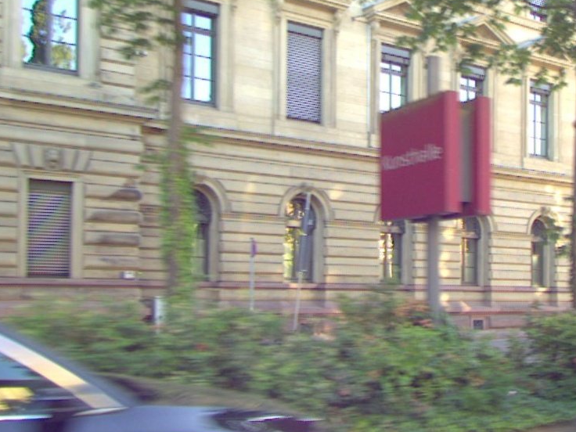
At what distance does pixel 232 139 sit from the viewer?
70.6ft

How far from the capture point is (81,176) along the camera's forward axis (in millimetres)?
18404

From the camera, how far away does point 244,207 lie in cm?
2163

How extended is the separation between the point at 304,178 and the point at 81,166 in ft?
22.1

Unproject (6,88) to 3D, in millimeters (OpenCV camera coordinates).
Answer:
(-6089, -2650, 17361)

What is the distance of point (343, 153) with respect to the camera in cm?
2338

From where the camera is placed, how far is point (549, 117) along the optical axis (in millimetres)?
28816

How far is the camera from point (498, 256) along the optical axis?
87.6 ft

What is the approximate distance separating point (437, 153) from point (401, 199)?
30.2 inches

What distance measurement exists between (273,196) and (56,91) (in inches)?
266

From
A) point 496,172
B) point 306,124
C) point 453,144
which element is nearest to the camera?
point 453,144

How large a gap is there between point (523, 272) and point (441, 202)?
20.3 m

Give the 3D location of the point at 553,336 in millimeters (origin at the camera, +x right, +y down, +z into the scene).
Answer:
(3188, 1385, 9012)

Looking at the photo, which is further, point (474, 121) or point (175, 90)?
point (474, 121)

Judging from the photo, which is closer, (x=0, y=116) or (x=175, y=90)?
(x=175, y=90)

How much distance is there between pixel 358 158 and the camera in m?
23.8

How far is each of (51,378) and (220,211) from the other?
60.5 ft

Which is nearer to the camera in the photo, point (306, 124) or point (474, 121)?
point (474, 121)

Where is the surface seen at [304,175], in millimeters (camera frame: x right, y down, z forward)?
(526, -1113, 22752)

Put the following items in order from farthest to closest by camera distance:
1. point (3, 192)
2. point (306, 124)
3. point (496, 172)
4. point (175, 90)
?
point (496, 172) → point (306, 124) → point (3, 192) → point (175, 90)

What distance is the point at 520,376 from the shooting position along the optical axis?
9335mm

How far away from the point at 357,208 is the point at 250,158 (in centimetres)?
387

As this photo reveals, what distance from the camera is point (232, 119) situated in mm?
21621
